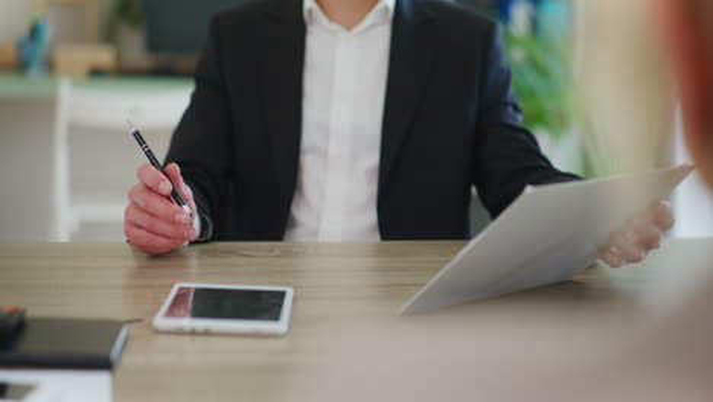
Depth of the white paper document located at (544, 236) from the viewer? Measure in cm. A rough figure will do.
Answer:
132 cm
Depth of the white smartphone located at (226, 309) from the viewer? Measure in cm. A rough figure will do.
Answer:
134 cm
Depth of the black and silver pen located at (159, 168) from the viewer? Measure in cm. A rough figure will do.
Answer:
162 cm
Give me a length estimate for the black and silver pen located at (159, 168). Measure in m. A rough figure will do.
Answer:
0.15 m
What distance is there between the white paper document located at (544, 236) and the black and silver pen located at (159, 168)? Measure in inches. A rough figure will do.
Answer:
22 in
